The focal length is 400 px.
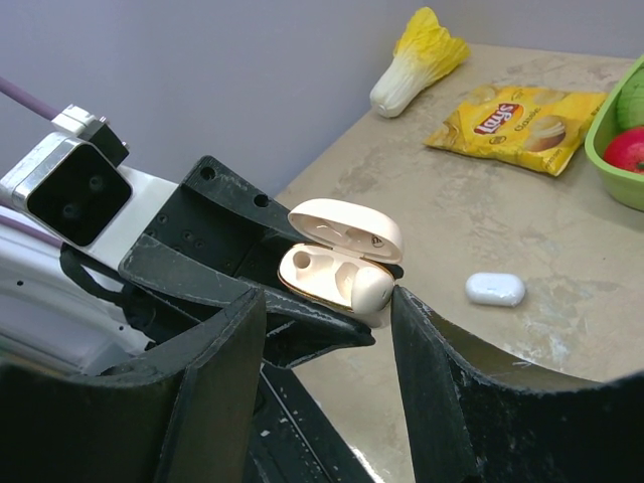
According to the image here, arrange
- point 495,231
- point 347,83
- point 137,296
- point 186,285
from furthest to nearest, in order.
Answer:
point 347,83 > point 495,231 > point 137,296 > point 186,285

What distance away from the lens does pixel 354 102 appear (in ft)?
2.815

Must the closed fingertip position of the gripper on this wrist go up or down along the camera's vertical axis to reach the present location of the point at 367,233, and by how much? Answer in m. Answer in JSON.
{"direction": "up", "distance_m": 0.023}

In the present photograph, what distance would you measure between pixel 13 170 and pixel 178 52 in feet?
1.809

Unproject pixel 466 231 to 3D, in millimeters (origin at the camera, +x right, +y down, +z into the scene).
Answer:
(192, -22, 557)

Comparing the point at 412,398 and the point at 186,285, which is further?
the point at 186,285

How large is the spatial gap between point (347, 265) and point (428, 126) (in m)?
0.637

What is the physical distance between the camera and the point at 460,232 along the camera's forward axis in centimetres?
56.0

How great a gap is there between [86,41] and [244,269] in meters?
0.558

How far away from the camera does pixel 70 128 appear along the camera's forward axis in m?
0.197

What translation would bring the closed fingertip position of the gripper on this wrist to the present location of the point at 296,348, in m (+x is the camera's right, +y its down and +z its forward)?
(-0.016, 0.033, 0.052)

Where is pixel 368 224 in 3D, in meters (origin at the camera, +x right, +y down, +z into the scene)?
(0.015, -0.009, 0.150)

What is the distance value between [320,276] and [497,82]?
0.706 m

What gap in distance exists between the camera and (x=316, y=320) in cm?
16.4

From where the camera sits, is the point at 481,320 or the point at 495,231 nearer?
the point at 481,320

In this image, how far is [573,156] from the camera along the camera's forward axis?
0.548 meters

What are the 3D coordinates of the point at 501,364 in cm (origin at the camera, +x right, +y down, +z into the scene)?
(3.3, 2.2, 7.5)

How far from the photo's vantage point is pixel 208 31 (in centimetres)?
64.7

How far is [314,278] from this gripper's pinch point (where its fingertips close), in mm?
17

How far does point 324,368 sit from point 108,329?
26.8 centimetres

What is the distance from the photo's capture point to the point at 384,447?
43.8cm

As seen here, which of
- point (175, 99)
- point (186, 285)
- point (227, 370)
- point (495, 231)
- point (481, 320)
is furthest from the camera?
point (175, 99)

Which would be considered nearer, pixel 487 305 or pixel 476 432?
pixel 476 432

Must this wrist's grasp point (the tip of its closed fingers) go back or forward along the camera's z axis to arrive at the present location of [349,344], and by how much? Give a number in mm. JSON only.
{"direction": "forward", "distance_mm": 23}

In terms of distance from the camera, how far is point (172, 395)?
2.46 inches

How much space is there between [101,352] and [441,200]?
2.249ft

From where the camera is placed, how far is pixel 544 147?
1.745ft
